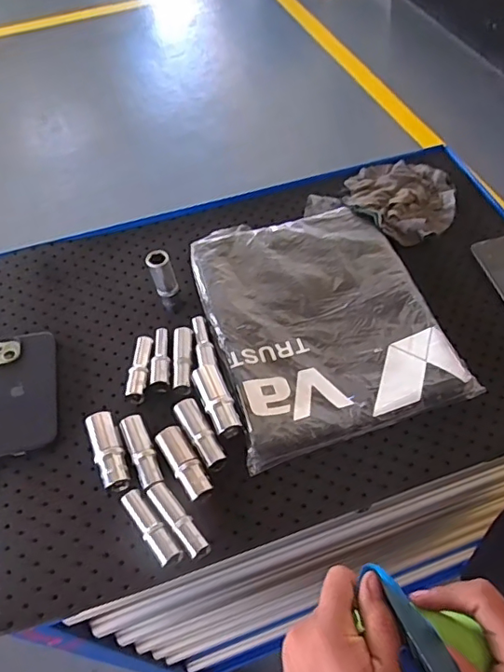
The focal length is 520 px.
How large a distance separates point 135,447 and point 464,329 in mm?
381

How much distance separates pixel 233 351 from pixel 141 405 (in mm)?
112

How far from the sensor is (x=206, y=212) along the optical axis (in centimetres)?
75.7

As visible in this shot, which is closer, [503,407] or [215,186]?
[503,407]

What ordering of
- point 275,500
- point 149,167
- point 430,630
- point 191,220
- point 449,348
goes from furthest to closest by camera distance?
point 149,167 → point 191,220 → point 449,348 → point 275,500 → point 430,630

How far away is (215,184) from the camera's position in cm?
244.6

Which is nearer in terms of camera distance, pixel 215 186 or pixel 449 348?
pixel 449 348

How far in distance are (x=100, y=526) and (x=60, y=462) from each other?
8.4cm

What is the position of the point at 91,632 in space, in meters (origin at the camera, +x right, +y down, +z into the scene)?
(-0.170, 0.319, 0.557)

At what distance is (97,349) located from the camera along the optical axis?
61.8 cm

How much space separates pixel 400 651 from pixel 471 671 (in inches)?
1.76

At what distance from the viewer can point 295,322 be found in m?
0.598

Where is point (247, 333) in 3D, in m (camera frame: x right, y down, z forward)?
(-0.003, -0.001, 0.591)

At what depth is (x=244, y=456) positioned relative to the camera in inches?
20.02

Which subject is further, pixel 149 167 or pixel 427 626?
pixel 149 167

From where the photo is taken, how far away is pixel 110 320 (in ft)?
2.122

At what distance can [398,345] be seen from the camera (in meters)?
0.558

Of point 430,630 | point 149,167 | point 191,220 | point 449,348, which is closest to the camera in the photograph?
point 430,630

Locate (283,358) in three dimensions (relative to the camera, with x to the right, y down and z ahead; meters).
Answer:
(0.036, 0.026, 0.566)

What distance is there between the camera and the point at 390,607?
1.015ft

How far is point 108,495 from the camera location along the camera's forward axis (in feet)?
1.650

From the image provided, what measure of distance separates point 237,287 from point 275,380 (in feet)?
0.449

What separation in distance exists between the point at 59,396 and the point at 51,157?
7.727 feet
